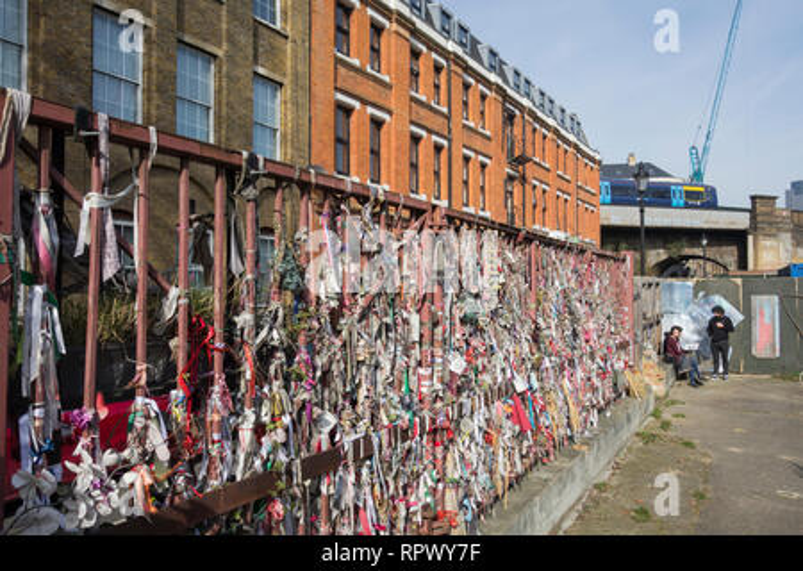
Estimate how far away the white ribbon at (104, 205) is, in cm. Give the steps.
Opposite edges: (136, 178), (74, 256)
Physical size ≈ 32.5 cm
Size in pixels = √((136 - 74)² + (256 - 178)²) = 100 px
Focal length ≈ 570 px
Distance = focal length · physical size / size in pixels = 570 · 32.5 / 100 = 185.2 cm
